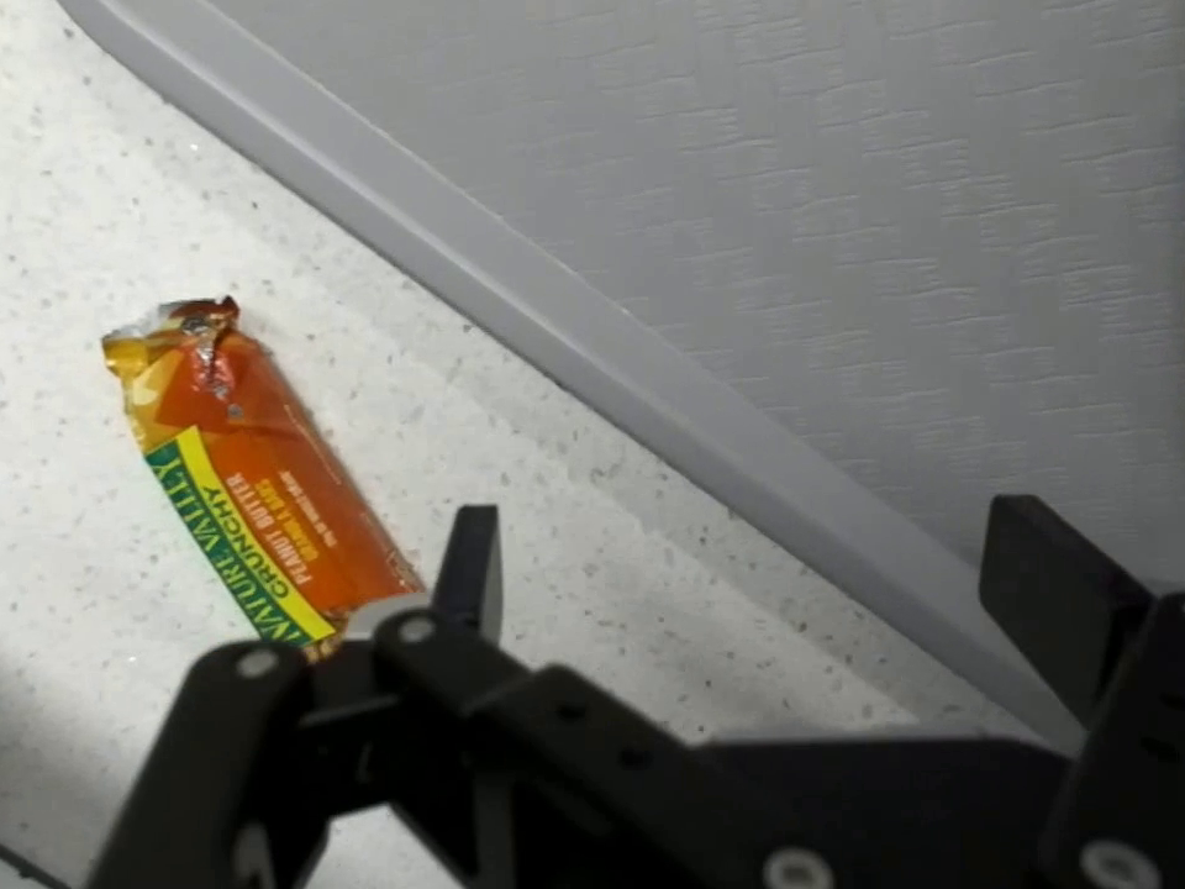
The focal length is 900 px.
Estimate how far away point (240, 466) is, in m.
0.233
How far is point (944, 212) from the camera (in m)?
0.206
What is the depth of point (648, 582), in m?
0.251
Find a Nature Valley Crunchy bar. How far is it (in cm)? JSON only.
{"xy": [269, 494], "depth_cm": 23.4}
